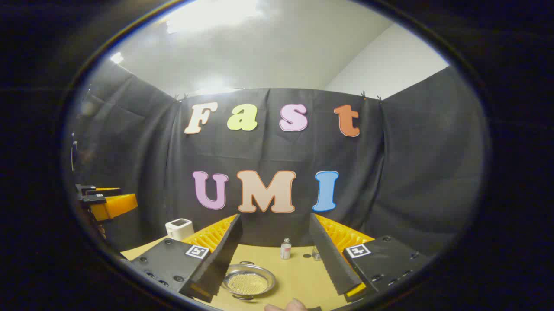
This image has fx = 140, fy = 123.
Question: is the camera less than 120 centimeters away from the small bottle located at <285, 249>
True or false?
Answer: true

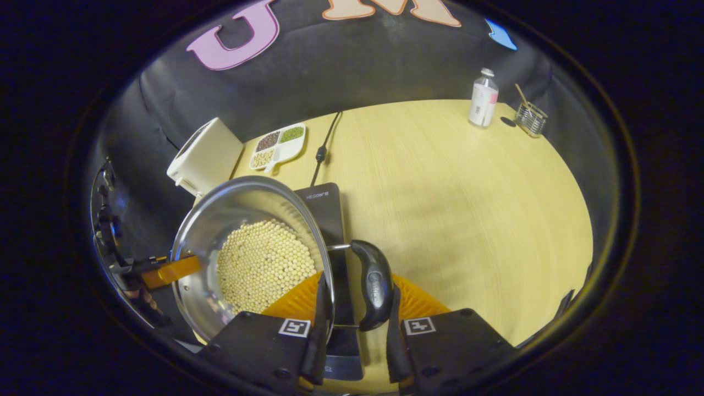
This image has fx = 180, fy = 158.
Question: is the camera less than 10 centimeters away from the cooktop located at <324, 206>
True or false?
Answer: false

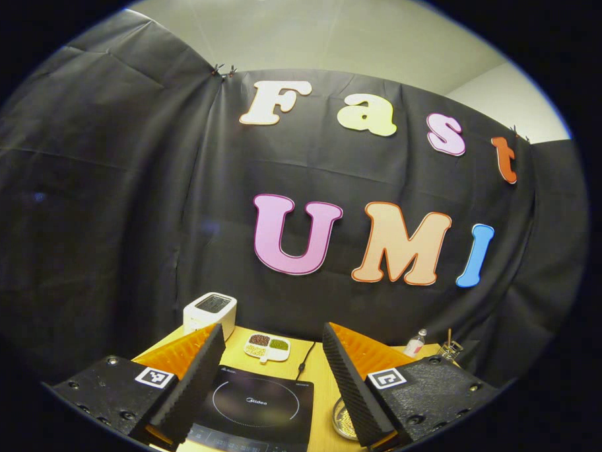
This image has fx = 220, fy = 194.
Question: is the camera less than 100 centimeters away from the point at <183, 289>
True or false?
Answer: true

